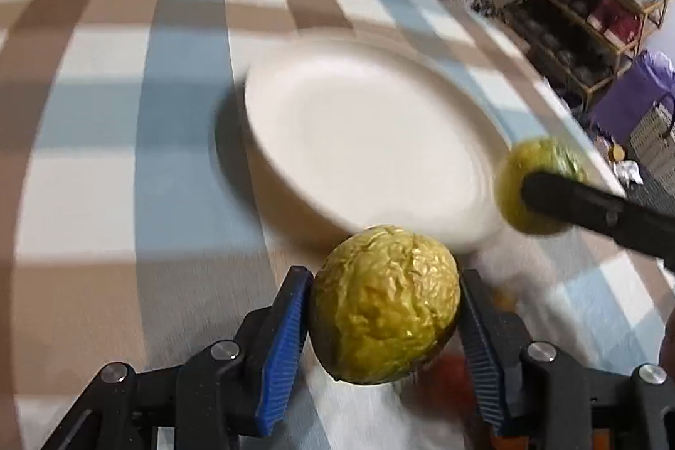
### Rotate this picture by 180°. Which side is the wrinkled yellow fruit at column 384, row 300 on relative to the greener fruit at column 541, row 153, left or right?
right

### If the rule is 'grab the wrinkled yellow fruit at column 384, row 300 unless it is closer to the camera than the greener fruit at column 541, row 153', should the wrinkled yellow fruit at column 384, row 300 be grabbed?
no

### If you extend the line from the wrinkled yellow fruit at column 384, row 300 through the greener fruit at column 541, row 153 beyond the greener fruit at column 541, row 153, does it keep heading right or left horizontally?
right

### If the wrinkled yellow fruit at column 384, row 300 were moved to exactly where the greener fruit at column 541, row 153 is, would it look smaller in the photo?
yes

